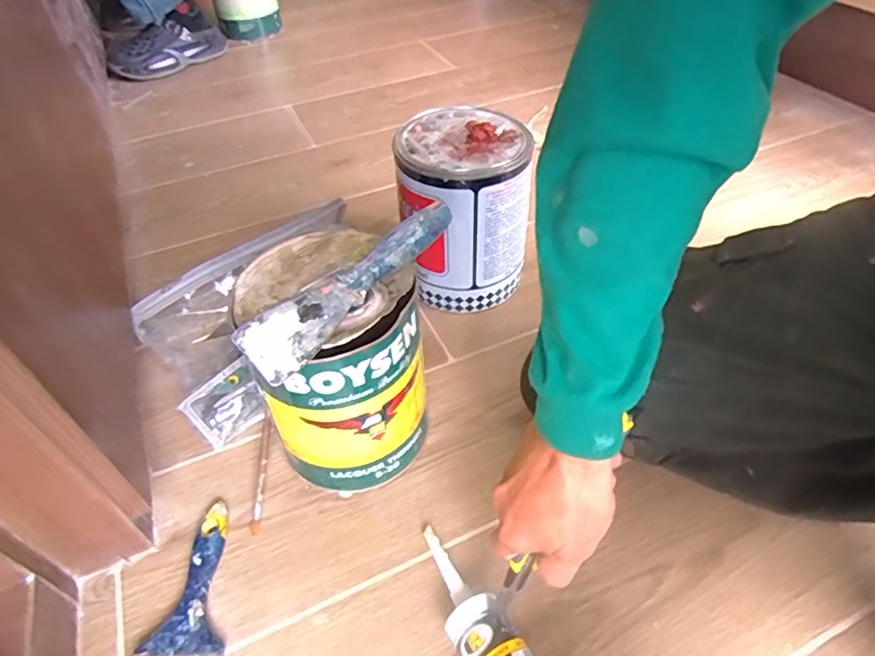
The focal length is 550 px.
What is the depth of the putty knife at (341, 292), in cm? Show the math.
Opposite edges: (251, 363), (447, 206)
Real size parallel to the image plane ≈ 20.3 cm
Size in the image = sqrt((447 - 251)^2 + (363 - 206)^2) = 251 px
Depth = focal length * real size / size in the image = 550 * 20.3 / 251 = 44.5 cm
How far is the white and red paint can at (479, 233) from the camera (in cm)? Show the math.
Opposite edges: (462, 105), (462, 313)
Real size parallel to the image plane ≈ 26.5 cm
Size in the image = 313 - 105 = 208 px
Depth = focal length * real size / size in the image = 550 * 26.5 / 208 = 70.1 cm
